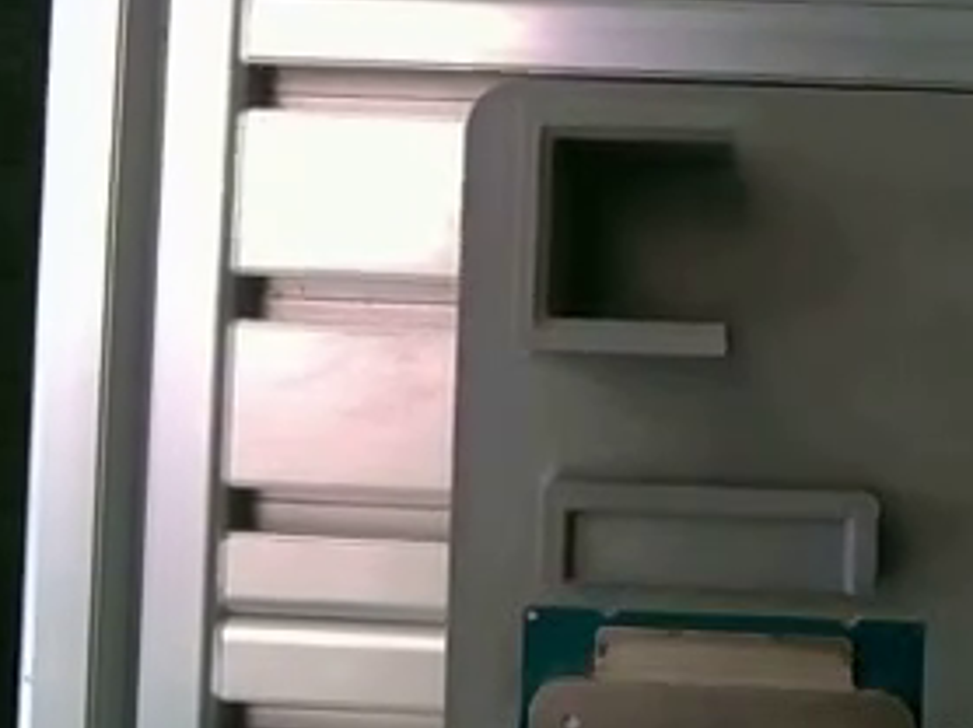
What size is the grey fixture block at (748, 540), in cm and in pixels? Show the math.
Real size ≈ 5.7 cm
Edges: (546, 532), (878, 546)
Apparent size = √((878 − 546)² + (546 − 532)²) = 332 px
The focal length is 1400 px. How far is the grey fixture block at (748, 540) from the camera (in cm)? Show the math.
Distance from the camera = focal length × real size / apparent size = 1400 × 5.7 / 332 = 24.0 cm
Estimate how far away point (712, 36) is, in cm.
26.1
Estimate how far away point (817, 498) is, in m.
0.240
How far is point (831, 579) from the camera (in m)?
0.240
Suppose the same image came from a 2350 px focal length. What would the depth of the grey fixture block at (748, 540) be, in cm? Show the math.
Distance from the camera = focal length × real size / apparent size = 2350 × 5.7 / 332 = 40.3 cm
